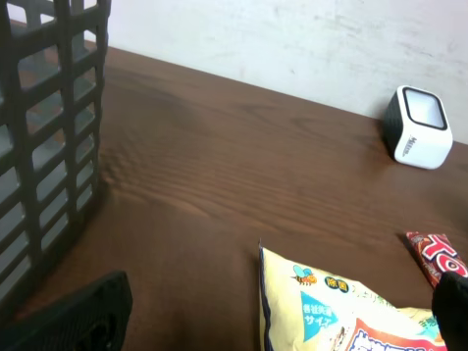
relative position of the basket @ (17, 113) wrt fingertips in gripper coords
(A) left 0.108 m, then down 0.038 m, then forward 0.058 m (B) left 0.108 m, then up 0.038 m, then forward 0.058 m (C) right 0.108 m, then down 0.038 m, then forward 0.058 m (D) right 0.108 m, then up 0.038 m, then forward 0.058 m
(B) left 0.108 m, then up 0.038 m, then forward 0.058 m
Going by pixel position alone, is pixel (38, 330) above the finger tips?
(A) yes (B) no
(B) no
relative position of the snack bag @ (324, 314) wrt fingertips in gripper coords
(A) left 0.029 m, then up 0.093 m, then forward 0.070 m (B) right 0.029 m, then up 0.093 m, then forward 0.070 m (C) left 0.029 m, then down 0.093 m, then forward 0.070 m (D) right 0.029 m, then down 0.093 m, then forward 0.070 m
(D) right 0.029 m, then down 0.093 m, then forward 0.070 m
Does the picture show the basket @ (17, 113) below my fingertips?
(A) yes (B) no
(B) no
